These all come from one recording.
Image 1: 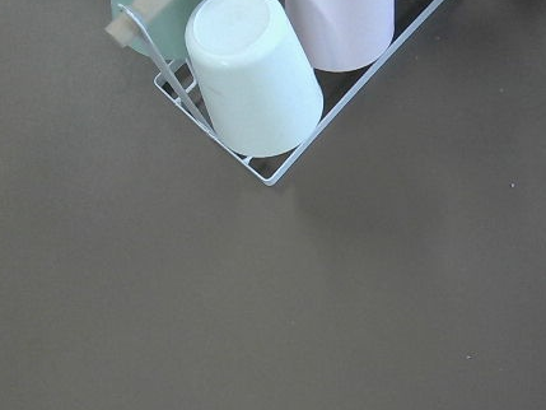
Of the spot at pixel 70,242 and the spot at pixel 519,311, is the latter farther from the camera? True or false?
False
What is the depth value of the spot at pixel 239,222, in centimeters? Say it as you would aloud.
Forty-seven centimetres
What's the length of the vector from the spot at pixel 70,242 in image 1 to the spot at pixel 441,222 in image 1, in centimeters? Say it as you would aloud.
Twenty-nine centimetres
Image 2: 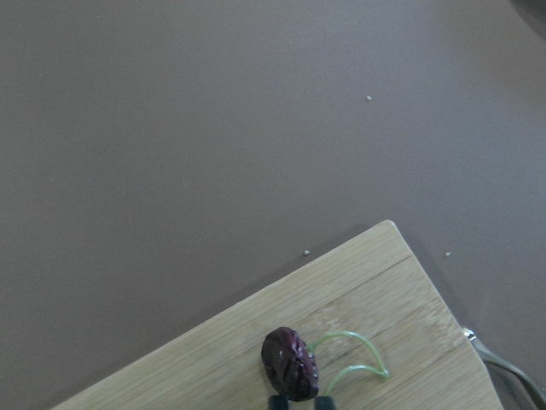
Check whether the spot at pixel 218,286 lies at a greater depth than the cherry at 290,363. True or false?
True
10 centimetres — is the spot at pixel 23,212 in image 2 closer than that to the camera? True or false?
False
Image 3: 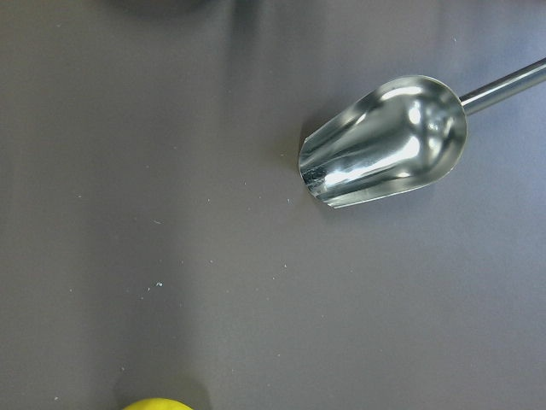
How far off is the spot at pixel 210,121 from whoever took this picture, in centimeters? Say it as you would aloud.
Thirty-seven centimetres
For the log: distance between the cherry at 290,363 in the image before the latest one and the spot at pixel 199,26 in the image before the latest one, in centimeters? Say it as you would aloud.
Twenty centimetres
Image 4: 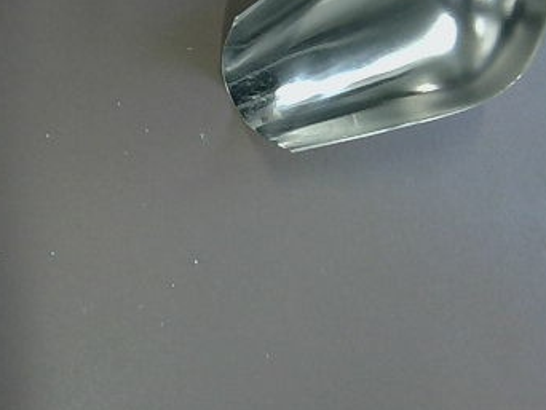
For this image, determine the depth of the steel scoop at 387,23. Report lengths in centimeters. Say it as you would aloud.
Thirty-four centimetres
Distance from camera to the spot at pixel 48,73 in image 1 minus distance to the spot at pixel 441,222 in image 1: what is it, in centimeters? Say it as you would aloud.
Eight centimetres
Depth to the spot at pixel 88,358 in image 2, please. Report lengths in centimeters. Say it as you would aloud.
Nineteen centimetres
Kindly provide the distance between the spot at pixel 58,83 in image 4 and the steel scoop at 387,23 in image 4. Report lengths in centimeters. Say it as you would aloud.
Sixteen centimetres
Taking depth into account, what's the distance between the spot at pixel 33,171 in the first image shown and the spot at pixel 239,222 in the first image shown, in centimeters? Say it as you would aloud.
Eighteen centimetres
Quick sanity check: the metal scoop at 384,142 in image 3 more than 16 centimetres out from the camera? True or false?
True
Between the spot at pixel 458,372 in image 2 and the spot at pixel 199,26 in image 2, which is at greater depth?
The spot at pixel 199,26 in image 2
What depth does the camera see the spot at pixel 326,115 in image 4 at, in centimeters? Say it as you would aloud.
Thirty-six centimetres
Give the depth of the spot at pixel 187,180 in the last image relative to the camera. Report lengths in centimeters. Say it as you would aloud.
Thirty-six centimetres
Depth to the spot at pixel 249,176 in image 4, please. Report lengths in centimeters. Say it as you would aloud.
Thirty-seven centimetres
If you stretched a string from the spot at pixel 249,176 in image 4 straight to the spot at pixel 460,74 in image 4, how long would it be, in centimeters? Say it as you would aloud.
Eleven centimetres
